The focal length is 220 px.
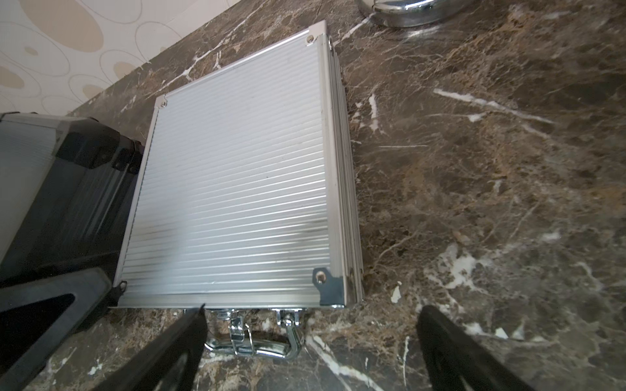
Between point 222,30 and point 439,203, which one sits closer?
point 439,203

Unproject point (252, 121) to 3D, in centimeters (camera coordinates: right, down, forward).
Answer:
(-4.9, -5.7, 18.3)

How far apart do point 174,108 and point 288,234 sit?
196mm

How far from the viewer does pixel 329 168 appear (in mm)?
143

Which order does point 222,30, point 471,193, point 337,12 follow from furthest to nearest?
point 222,30, point 337,12, point 471,193

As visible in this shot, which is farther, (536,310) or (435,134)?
(435,134)

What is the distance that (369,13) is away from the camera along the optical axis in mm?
250

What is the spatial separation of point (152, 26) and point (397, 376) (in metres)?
0.628

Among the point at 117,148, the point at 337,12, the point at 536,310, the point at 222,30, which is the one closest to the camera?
the point at 536,310

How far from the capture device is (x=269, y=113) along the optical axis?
7.01 inches

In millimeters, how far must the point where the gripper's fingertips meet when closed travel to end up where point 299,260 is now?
41

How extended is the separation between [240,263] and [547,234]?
201 mm

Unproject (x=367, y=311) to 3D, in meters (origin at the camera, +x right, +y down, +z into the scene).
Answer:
(0.043, 0.083, 0.167)

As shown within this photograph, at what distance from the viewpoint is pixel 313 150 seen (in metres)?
0.152

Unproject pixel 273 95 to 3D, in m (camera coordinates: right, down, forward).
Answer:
(-0.031, -0.076, 0.182)

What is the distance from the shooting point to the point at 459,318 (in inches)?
5.72

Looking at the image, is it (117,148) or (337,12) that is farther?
(337,12)

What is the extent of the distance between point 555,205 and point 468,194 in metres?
0.048

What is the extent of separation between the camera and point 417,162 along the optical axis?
0.185 m

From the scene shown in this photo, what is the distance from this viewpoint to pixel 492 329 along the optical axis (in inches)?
5.41

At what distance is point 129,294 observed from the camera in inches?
6.97

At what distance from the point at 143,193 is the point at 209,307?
13.4 cm

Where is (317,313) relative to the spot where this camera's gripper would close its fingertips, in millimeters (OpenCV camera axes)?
(5, 40, 84)

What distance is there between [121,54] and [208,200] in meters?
0.514

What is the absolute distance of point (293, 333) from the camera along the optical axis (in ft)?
0.571

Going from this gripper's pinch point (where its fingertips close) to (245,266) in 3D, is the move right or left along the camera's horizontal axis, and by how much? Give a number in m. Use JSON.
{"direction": "left", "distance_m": 0.044}

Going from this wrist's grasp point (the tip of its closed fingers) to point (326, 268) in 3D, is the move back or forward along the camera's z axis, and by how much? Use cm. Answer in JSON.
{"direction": "forward", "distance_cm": 3.0}
